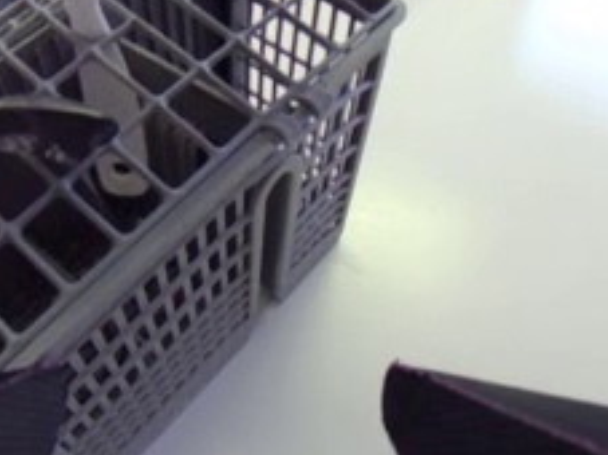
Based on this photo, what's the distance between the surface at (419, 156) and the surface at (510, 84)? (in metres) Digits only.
0.087
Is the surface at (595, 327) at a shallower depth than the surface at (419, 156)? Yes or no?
yes
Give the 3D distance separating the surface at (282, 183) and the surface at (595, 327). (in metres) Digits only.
0.171
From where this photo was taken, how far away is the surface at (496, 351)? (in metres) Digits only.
0.240
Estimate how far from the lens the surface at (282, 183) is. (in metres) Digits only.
0.167
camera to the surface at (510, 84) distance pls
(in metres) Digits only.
0.329
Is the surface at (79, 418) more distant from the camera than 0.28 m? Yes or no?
no
